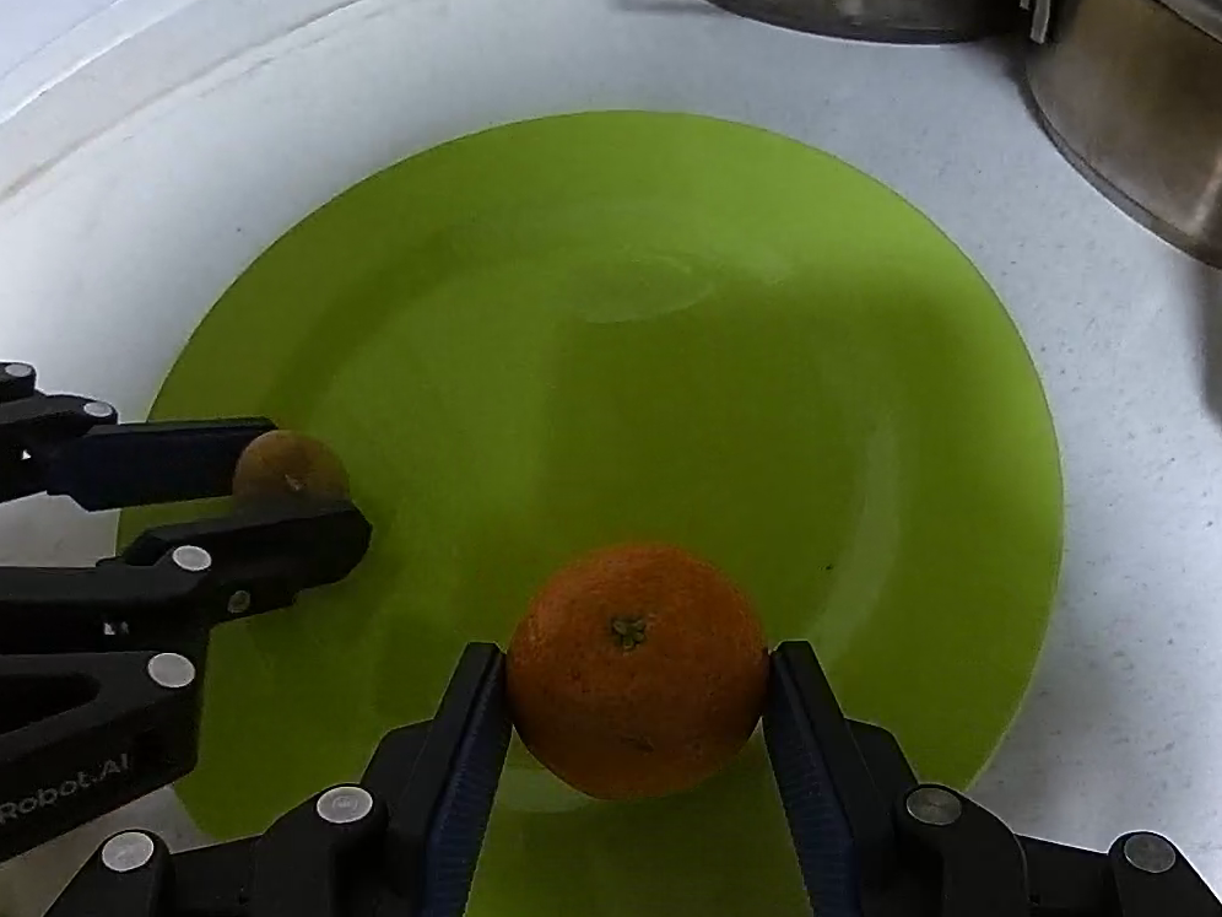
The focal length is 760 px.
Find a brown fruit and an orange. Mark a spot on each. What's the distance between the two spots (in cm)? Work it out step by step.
Brown fruit: at (290, 465), depth ~ 14.9 cm
Orange: at (636, 668), depth ~ 10.0 cm
Offset in the image plane ~ 7.8 cm
Depth offset = 14.9 - 10.0 = 4.9 cm
Distance = sqrt(offset in the image plane**2 + depth offset**2) = sqrt(7.8**2 + 4.9**2) = 9.2 cm
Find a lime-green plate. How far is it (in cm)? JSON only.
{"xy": [626, 300], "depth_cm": 19.2}
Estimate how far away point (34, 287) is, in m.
0.247
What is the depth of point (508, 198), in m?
0.208
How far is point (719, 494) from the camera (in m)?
0.163
